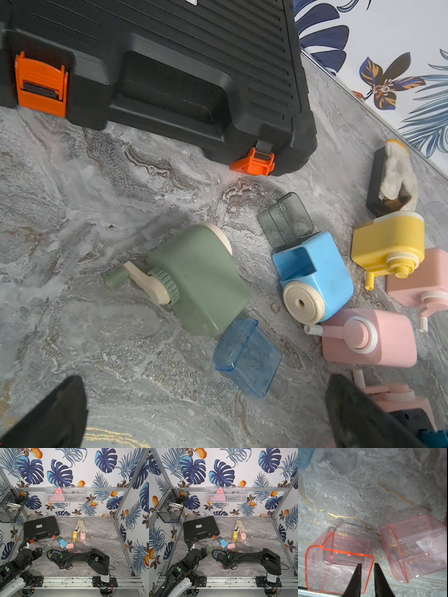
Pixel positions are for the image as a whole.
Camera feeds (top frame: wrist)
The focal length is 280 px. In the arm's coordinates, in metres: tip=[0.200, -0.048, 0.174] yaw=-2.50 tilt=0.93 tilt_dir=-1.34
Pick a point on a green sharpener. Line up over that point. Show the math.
Green sharpener: pixel (199, 278)
Where the gripper would land: (112, 365)
Offset right in the image ~ 0.052 m
Offset up in the image ~ 0.062 m
Image right, in the arm's axes = (cos(yaw), sin(yaw)) = (cos(-2.50), sin(-2.50)) = (-0.801, -0.598)
Image up, in the arm's axes = (-sin(yaw), cos(yaw)) = (0.598, -0.801)
Move = offset right * image right + offset up * image up = 0.052 * (-0.801, -0.598) + 0.062 * (0.598, -0.801) = (-0.005, -0.081) m
Target = tip + move = (0.200, -0.048) + (-0.005, -0.081) = (0.195, -0.129) m
Distance to move = sqrt((-0.005)**2 + (-0.081)**2) = 0.081 m
Already lined up (within 0.02 m)? 0.081 >= 0.02, so no
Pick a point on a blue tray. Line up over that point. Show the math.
Blue tray: pixel (245, 357)
Where the gripper would land: (112, 365)
Offset right in the image ~ 0.115 m
Offset up in the image ~ 0.004 m
Image right, in the arm's axes = (cos(yaw), sin(yaw)) = (cos(-2.50), sin(-2.50)) = (-0.801, -0.598)
Image up, in the arm's axes = (-sin(yaw), cos(yaw)) = (0.598, -0.801)
Move = offset right * image right + offset up * image up = 0.115 * (-0.801, -0.598) + 0.004 * (0.598, -0.801) = (-0.090, -0.072) m
Target = tip + move = (0.200, -0.048) + (-0.090, -0.072) = (0.110, -0.120) m
Distance to move = sqrt((-0.090)**2 + (-0.072)**2) = 0.115 m
Already lined up (within 0.02 m)? 0.115 >= 0.02, so no
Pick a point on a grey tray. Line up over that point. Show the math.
Grey tray: pixel (284, 219)
Where the gripper would land: (112, 365)
Offset right in the image ~ 0.204 m
Offset up in the image ~ 0.163 m
Image right, in the arm's axes = (cos(yaw), sin(yaw)) = (cos(-2.50), sin(-2.50)) = (-0.801, -0.598)
Image up, in the arm's axes = (-sin(yaw), cos(yaw)) = (0.598, -0.801)
Move = offset right * image right + offset up * image up = 0.204 * (-0.801, -0.598) + 0.163 * (0.598, -0.801) = (-0.066, -0.253) m
Target = tip + move = (0.200, -0.048) + (-0.066, -0.253) = (0.134, -0.301) m
Distance to move = sqrt((-0.066)**2 + (-0.253)**2) = 0.261 m
Already lined up (within 0.02 m)? 0.261 >= 0.02, so no
